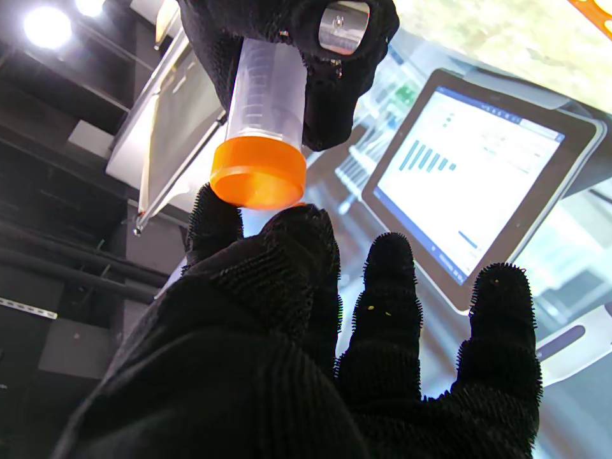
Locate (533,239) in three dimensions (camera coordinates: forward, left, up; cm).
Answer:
(58.5, -36.8, -1.6)

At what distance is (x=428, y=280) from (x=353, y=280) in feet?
0.540

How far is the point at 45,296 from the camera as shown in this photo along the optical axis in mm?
2068

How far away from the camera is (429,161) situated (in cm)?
78.2

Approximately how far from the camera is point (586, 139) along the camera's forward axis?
1.949 ft

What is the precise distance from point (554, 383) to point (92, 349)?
2.279 meters

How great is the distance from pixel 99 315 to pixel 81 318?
0.106 m

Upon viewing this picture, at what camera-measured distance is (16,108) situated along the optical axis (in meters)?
3.046

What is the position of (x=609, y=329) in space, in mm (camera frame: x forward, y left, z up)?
(476, -399, -132)

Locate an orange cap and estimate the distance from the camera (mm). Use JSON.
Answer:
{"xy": [258, 172], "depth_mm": 110}

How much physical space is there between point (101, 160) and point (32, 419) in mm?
2353

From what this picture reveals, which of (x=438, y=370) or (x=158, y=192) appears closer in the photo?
(x=438, y=370)

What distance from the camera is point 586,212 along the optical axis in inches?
21.69

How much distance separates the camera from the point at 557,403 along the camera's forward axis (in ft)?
1.565

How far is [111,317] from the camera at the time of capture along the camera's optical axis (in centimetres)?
223.1

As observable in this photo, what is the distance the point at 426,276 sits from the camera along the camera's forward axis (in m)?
0.674

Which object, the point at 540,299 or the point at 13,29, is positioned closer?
the point at 540,299

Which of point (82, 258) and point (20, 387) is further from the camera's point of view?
point (82, 258)
